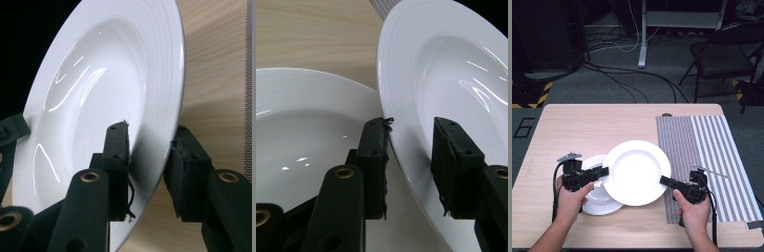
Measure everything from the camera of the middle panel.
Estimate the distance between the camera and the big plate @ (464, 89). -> 190 millimetres
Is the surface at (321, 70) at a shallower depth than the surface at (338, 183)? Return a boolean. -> false
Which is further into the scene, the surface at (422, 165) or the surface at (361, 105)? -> the surface at (361, 105)
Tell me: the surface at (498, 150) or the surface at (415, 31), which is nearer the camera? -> the surface at (415, 31)
